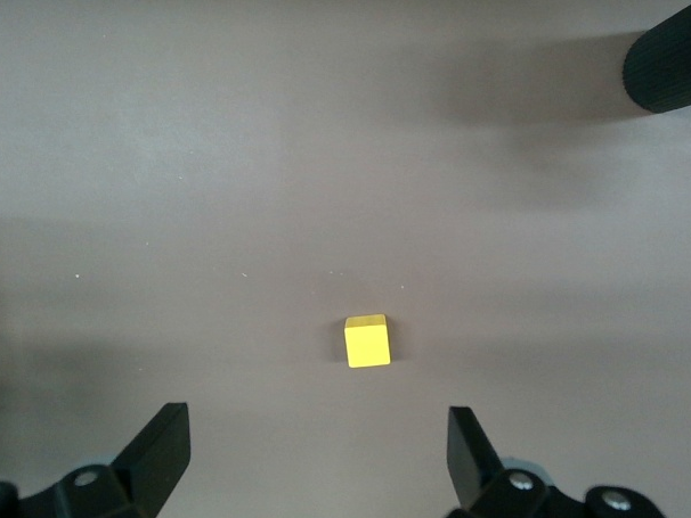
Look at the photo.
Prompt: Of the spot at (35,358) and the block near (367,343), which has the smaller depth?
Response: The block near (367,343)

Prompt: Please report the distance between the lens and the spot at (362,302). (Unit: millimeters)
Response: Approximately 559 mm

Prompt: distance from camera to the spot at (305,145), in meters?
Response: Approximately 0.534 m

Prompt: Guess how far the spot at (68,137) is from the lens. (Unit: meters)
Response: Approximately 0.549 m

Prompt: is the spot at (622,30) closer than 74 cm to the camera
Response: Yes

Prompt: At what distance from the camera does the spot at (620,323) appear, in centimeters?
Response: Approximately 54.4 cm

